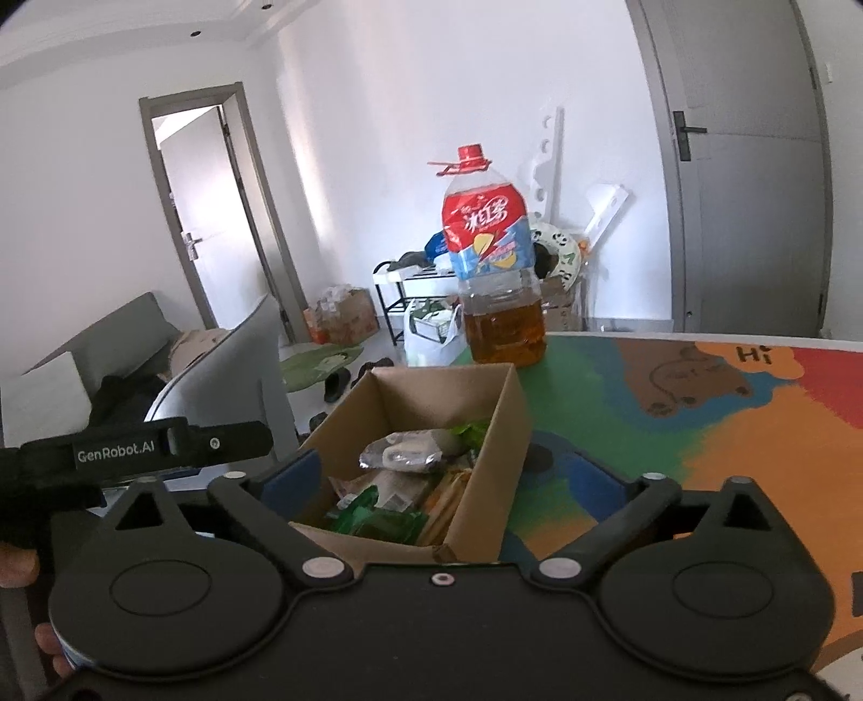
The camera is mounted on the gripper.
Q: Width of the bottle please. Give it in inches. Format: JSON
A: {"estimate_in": 4.0}
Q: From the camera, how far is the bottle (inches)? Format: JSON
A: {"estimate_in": 18.1}
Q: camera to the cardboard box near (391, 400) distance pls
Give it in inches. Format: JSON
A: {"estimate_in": 16.4}
